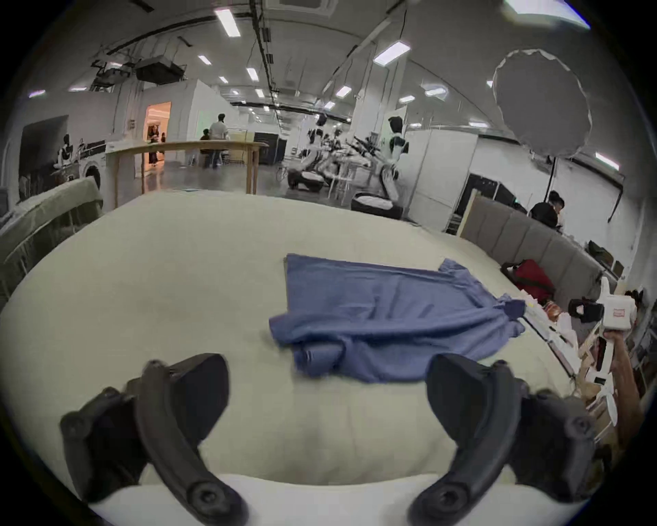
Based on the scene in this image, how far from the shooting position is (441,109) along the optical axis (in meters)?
5.73

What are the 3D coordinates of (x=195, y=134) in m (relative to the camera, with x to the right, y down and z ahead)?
(-4.424, -4.300, 4.545)

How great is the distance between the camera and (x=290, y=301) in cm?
30.9

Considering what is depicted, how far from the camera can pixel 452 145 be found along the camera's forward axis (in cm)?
228.0

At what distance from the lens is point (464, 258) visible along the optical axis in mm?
790

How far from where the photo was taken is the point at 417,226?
112.7 cm

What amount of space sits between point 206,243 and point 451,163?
3294 millimetres

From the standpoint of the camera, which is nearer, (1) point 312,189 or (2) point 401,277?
(2) point 401,277

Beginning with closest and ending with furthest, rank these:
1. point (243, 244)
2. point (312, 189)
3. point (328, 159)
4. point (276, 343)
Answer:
point (276, 343), point (243, 244), point (312, 189), point (328, 159)

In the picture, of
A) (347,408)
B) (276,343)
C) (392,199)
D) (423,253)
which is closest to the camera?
(347,408)

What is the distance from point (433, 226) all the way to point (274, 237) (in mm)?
3001

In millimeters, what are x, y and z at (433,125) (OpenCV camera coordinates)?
(4960, -6536, 6776)

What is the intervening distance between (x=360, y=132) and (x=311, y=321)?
6.15 metres

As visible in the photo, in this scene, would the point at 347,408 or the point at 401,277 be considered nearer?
the point at 347,408

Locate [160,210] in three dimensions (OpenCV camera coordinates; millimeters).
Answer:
(-631, -202, 536)

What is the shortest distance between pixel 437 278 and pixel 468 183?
461.6 cm

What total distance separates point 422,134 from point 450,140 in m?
0.77

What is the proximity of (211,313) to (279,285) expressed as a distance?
0.13 m

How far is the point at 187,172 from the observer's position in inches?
163.73

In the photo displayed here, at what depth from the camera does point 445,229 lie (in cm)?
260.7

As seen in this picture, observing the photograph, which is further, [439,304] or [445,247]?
[445,247]

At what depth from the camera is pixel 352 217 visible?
0.89m

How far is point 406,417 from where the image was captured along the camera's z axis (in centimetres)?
17.1
